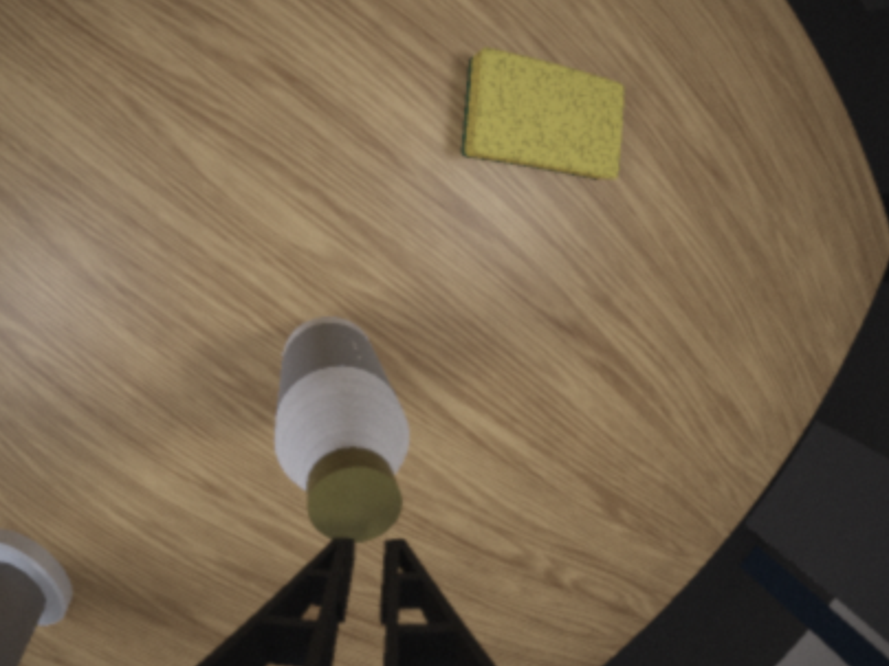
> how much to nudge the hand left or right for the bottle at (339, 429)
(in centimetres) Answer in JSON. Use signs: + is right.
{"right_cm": -1.2}
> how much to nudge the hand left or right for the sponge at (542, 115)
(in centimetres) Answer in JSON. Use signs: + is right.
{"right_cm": 8.5}
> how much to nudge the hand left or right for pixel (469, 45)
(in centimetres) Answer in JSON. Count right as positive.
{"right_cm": 4.8}
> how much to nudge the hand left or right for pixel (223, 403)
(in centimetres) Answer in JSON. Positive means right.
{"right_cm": -9.7}
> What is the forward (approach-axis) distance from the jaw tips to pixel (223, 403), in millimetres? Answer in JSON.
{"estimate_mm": 140}
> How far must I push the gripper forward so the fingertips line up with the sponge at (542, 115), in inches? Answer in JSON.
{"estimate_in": 5.3}
